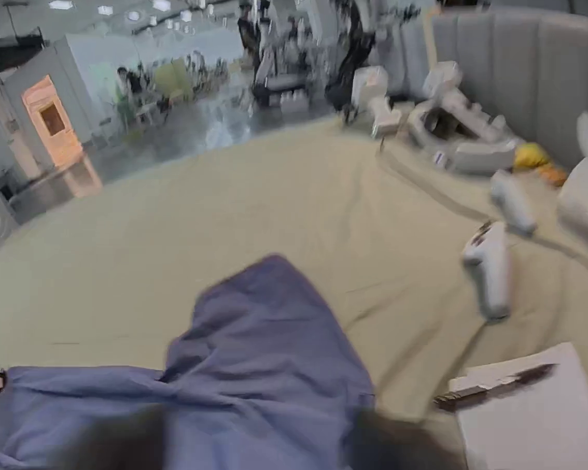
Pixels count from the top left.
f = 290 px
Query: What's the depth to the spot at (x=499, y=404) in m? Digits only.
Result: 0.191
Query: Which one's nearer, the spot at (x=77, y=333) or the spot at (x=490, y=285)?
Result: spot at (x=490, y=285)
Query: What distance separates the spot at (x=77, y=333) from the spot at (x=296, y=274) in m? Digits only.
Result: 0.352
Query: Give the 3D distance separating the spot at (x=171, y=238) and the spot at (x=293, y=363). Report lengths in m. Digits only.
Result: 0.368
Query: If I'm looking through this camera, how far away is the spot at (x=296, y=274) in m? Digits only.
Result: 0.362
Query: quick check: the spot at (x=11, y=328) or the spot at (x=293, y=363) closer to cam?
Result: spot at (x=293, y=363)
